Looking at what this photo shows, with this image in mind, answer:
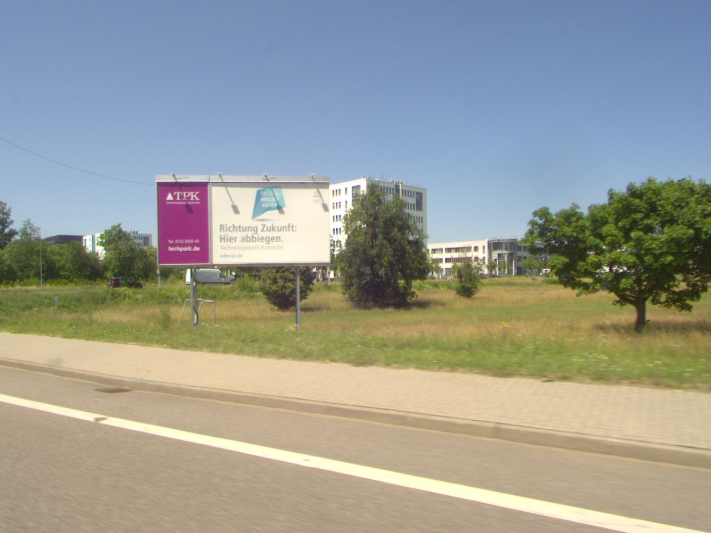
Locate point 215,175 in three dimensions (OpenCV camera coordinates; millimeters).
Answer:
(-6535, -4051, 23935)

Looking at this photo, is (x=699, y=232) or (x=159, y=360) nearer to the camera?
(x=159, y=360)

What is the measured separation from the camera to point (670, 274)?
21.8 metres

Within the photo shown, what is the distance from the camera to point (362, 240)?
5460 cm

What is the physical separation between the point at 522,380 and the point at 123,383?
6.15 m

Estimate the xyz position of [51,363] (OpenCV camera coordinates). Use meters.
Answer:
(-5.77, 1.76, 9.47)

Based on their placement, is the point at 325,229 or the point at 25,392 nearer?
the point at 25,392

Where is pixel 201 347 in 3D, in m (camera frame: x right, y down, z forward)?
(-3.26, 1.66, 10.80)

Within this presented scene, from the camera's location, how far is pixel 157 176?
76.7 feet

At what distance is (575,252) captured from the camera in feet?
80.9

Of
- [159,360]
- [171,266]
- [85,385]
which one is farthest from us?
[171,266]

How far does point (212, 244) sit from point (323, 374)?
17141 millimetres

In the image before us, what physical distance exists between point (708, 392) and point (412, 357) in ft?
13.3

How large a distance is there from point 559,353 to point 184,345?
295 inches

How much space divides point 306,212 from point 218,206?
411 centimetres

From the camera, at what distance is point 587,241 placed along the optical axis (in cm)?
2407

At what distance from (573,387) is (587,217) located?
70.2ft

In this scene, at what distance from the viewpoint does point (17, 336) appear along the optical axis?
13218mm

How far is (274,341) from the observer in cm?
1111

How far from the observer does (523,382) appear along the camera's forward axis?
7.33 metres

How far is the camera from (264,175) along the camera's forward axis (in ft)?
78.4

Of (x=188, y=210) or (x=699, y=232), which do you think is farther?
(x=188, y=210)

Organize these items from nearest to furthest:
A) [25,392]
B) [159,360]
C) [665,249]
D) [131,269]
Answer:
[25,392] → [159,360] → [665,249] → [131,269]
